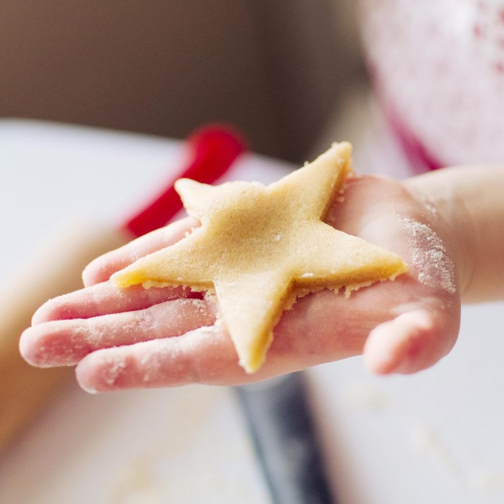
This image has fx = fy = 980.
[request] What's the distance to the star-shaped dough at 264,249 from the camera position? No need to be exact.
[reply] The camera is 0.24 meters from the star-shaped dough at 264,249.
